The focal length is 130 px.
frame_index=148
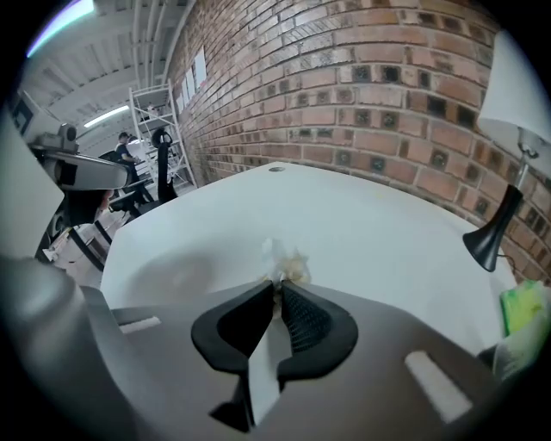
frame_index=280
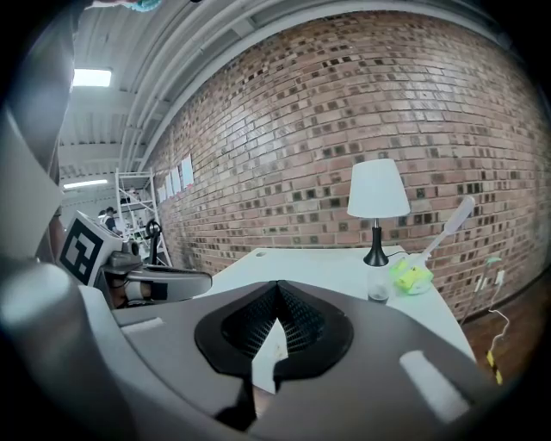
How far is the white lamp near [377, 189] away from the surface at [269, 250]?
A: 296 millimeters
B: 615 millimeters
B
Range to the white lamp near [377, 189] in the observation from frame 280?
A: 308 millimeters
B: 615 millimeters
A
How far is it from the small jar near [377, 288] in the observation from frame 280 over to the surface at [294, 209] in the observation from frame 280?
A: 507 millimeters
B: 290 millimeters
A
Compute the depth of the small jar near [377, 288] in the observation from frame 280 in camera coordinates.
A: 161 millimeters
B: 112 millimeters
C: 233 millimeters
C
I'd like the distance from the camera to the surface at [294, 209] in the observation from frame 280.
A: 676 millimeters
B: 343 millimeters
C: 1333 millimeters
A
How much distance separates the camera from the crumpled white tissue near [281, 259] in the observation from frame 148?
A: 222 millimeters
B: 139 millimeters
B
